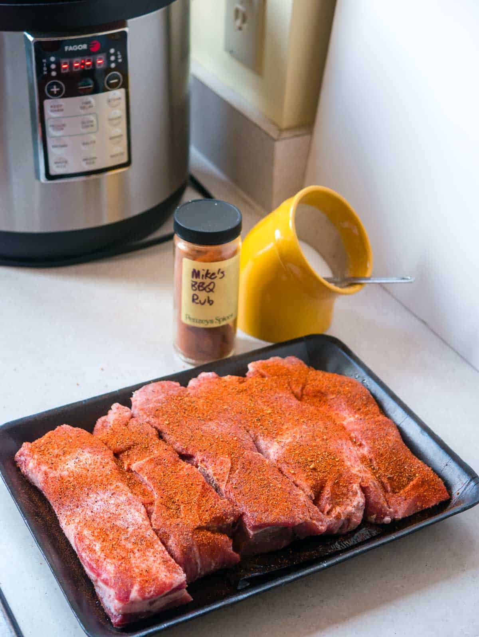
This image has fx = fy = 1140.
Q: What's the depth of the metal spoon in this frame? Answer in a sentence.
A: Relative to the camera, the metal spoon sits at a depth of 32 inches.
Q: please estimate depth for the black jar lid at <207, 221>
Answer in a sentence.
A: The z-distance from the camera to the black jar lid at <207, 221> is 29 inches.
Q: the depth at the spice jar? Answer in a sentence.
A: The z-distance from the camera to the spice jar is 30 inches.
Q: Is the spot at pixel <422, 303> nearer the camera than the spot at pixel <211, 539>, or is it the reverse? Answer in a sentence.
A: Looking at the spot at pixel <422, 303> and the spot at pixel <211, 539>, the camera sits closer to the spot at pixel <211, 539>.
Q: Any idea how far the metal spoon at <366, 280> is from the spice jar at <205, 280>? Answer in a sentence.
A: The segment joining the metal spoon at <366, 280> and the spice jar at <205, 280> has a length of 5 inches.
